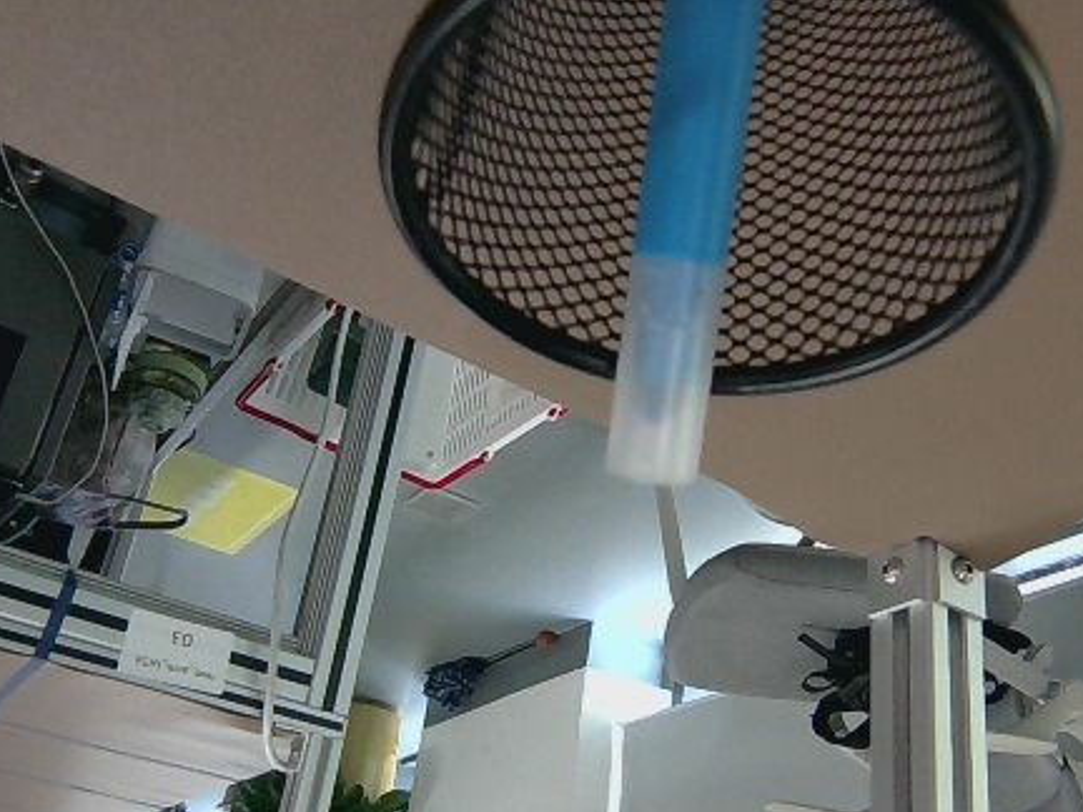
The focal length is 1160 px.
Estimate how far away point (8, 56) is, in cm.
27.6
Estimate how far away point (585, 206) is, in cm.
20.3
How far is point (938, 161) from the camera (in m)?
0.182
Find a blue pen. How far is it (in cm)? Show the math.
Position in the image: (680, 174)
Edges: (639, 206), (734, 218)
Apparent size = √((734 − 639)² + (218 − 206)²) = 96 px
Real size ≈ 1.3 cm
Distance from the camera = focal length × real size / apparent size = 1160 × 1.3 / 96 = 15.7 cm
